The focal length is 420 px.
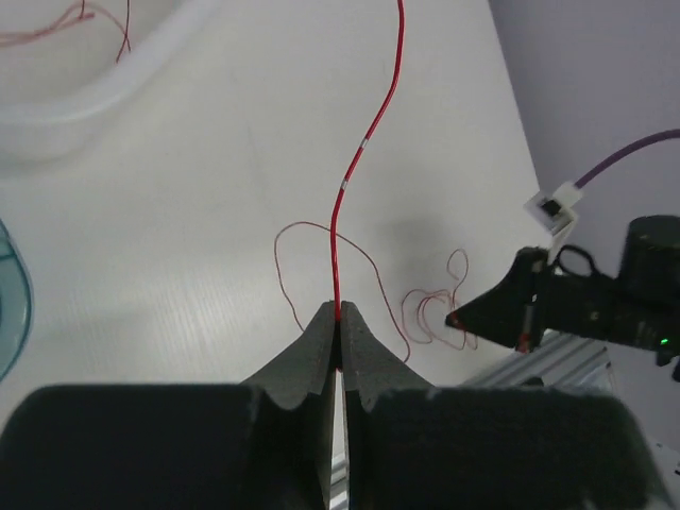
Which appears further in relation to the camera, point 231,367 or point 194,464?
point 231,367

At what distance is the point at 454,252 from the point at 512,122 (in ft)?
0.980

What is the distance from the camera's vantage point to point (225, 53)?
18.52 inches

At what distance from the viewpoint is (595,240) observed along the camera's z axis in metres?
0.730

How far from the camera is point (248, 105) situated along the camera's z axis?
0.475 metres

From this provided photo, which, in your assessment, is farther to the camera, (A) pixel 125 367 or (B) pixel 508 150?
(B) pixel 508 150

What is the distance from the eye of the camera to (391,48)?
600 millimetres

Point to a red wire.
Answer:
(367, 138)

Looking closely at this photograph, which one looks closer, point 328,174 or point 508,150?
point 328,174

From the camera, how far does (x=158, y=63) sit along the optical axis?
0.292m

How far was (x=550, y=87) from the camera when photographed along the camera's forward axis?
2.427 ft

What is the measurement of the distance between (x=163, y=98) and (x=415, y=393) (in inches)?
18.39

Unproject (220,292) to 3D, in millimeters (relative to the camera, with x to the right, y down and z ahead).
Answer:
(-109, 31, 429)

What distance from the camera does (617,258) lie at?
0.705 m

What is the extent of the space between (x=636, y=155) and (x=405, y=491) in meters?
0.815

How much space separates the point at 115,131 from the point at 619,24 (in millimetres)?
739

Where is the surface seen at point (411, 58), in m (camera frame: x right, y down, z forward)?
(0.126, -0.302, 0.617)

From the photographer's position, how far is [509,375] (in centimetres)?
62.1
